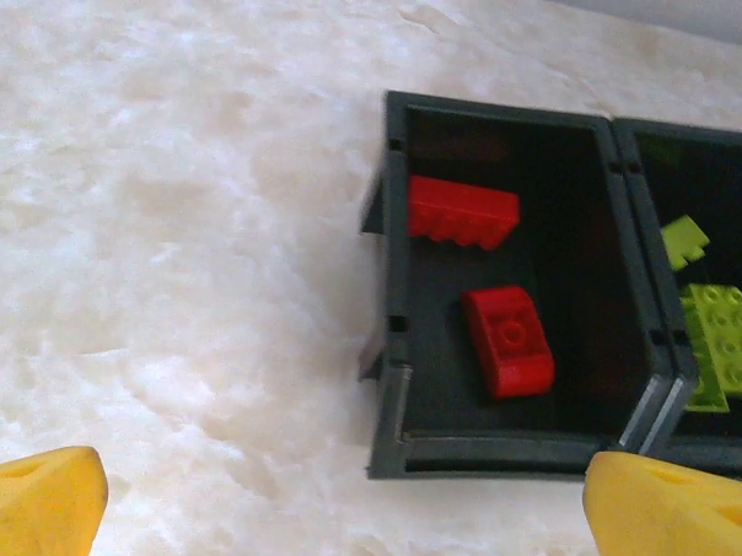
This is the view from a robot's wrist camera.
In a list sorted by increasing x-coordinate, would an object exactly at the image centre come before or after the black bin at 574,254?
(1) after
(2) before
-> (2)
In a list sorted by increasing x-coordinate, would an object exactly at the image centre come after or before the black bin at 574,254?
(1) before
(2) after
-> (1)
